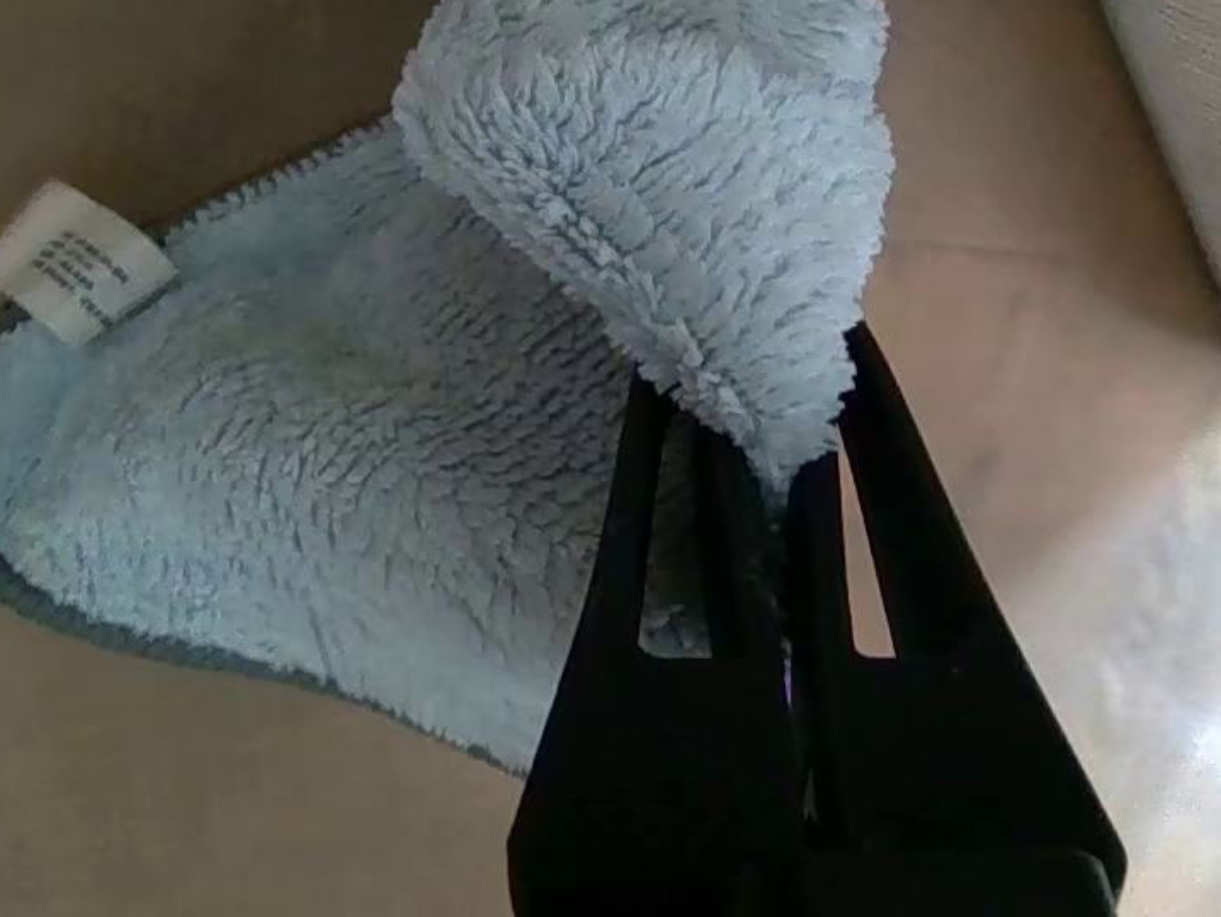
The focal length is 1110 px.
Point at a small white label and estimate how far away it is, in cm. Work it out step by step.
Position in the image: (77, 261)
Endpoints: (35, 321), (119, 214)
Apparent size = sqrt((119 - 35)^2 + (321 - 214)^2) = 136 px
Actual size: about 2.2 cm
Depth = focal length * actual size / apparent size = 1110 * 2.2 / 136 = 18.0 cm
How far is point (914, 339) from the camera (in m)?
0.330
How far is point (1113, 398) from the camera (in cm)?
40.0
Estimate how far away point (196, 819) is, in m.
0.258
